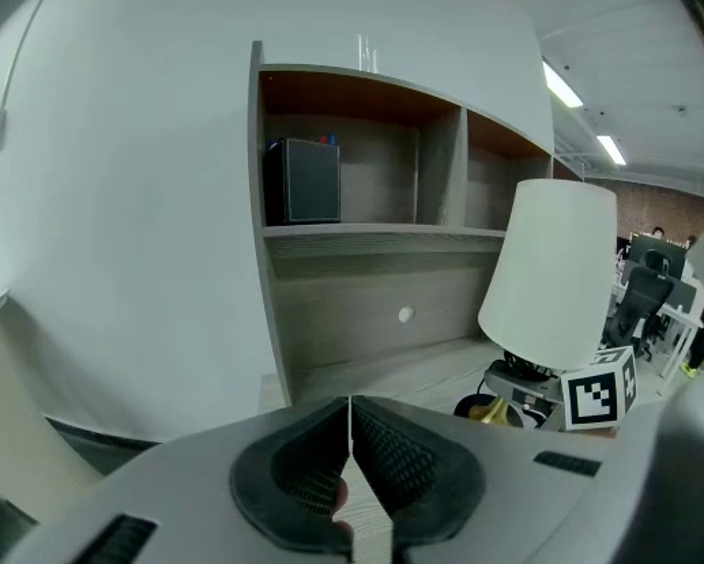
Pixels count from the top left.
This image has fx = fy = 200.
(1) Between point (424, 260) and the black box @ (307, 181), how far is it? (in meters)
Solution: 0.331 meters
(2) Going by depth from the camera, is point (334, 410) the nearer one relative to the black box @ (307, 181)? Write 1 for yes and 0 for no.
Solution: 1
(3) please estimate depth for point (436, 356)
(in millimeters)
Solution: 520 millimeters
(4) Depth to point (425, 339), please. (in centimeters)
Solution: 56.6 centimeters
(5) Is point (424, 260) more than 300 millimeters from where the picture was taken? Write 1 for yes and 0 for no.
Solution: 1
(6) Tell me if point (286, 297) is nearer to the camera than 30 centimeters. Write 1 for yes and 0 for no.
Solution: 0
